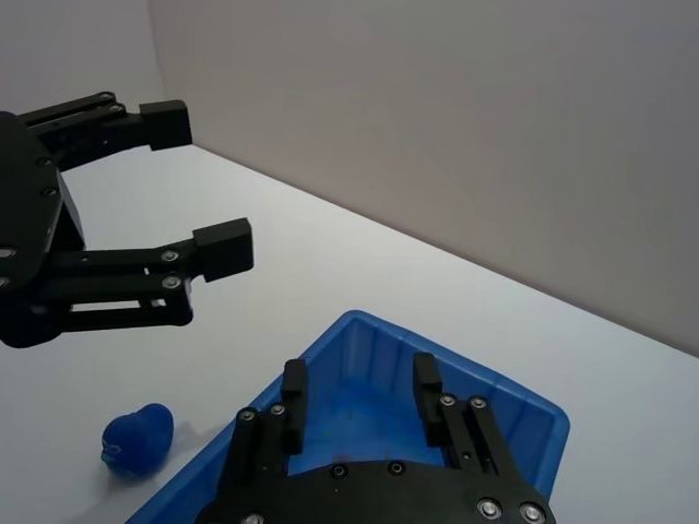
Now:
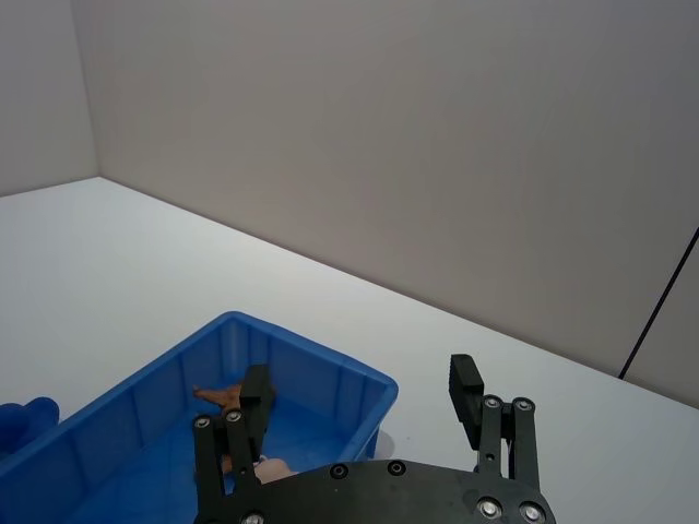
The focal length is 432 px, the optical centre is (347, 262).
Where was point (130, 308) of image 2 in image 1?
[223, 290]
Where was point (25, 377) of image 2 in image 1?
[128, 370]
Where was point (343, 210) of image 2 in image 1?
[451, 181]
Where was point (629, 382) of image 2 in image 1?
out of view
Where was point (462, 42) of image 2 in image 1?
out of view
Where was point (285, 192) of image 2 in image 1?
[381, 158]
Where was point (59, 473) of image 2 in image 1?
[194, 509]
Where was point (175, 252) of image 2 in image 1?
[260, 224]
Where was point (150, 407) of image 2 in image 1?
hidden
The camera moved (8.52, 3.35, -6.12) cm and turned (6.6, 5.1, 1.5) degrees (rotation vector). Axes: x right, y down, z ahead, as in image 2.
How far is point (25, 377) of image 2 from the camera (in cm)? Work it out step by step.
Match in image 1: (128, 370)
Lens distortion: small
With the camera's turn undone = (128, 370) rotated by (-6.6, -5.1, -1.5) degrees = (71, 439)
Shift in y = 439 - 377 = 62 px
Pixels from centre = 439 - 262 = 177 px
Depth = (focal length * move down - pixels from centre * move ahead) / shift = (432 * 3.35 - 177 * (-6.12)) / 62 = (1447.2 - (-1083.24)) / 62 = 2530.44 / 62 = 40.8 cm
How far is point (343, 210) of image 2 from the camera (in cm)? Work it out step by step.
Match in image 1: (451, 181)
Lens distortion: small
With the camera's turn undone = (451, 181) rotated by (-6.6, -5.1, -1.5) degrees = (408, 230)
Shift in x = 408 - 343 = 65 px
Pixels from centre = 408 - 347 = 61 px
Depth = (focal length * move right - pixels from centre * move ahead) / shift = (432 * 8.52 - 61 * (-6.12)) / 65 = (3680.64 - (-373.32)) / 65 = 4053.96 / 65 = 62.4 cm
